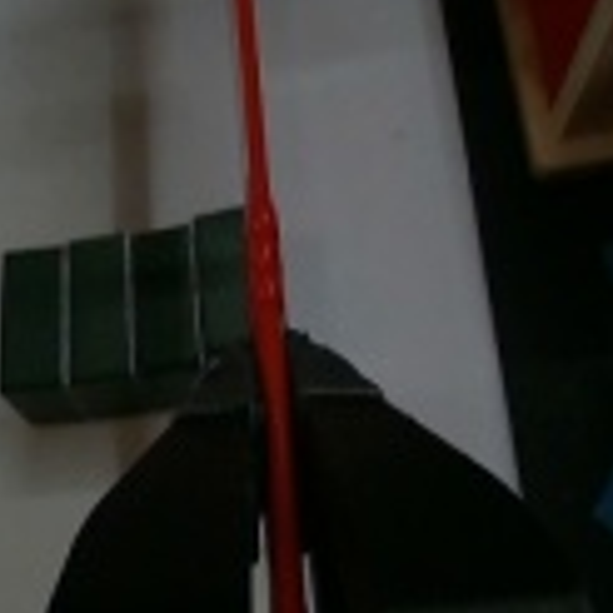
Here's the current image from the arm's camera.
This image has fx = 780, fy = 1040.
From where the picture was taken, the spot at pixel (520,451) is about 27.9 cm away.
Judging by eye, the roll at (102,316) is 25.8 cm from the camera.
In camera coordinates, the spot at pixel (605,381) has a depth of 28.8 cm.
